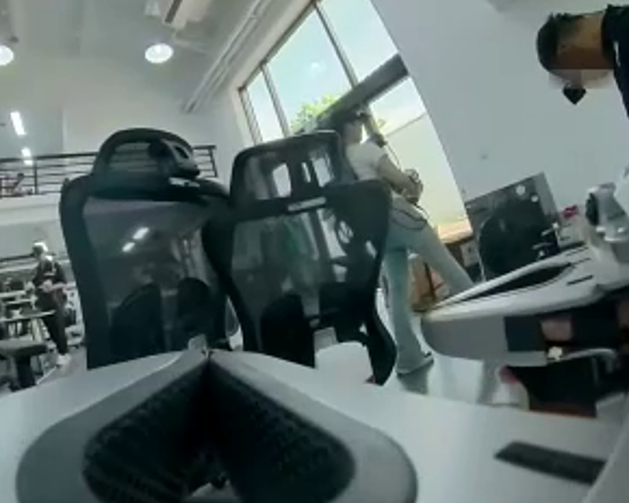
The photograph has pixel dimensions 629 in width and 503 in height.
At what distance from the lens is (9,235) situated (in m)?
3.39

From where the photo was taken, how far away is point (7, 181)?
11.522 feet

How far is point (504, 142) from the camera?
2.96 meters

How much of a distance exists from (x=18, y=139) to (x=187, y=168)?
208.28 inches

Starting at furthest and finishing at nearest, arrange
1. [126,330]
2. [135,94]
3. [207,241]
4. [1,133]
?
[135,94] → [1,133] → [207,241] → [126,330]

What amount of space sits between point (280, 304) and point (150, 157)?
1.743ft

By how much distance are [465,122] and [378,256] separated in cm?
280.3

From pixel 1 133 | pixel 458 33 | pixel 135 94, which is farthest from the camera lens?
pixel 135 94

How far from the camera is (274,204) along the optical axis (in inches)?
30.85

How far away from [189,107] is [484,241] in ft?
16.09

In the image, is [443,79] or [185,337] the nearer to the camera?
[185,337]

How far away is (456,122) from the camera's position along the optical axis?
3177 mm

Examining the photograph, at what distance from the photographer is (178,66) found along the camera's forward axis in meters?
4.91

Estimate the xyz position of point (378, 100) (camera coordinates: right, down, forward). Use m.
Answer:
(0.853, -1.776, 3.857)

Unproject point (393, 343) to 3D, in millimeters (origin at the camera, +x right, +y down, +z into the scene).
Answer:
(255, 291, 1096)

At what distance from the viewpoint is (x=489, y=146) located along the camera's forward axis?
306.0cm

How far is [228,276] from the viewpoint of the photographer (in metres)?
0.84

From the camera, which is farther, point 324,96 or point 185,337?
point 324,96

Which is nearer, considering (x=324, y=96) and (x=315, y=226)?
(x=315, y=226)

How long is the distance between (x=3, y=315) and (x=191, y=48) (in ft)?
17.33

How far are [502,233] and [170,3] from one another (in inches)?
186.52

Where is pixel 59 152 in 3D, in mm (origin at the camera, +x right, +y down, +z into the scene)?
(-3947, -1476, 3937)

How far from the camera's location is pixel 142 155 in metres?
0.66
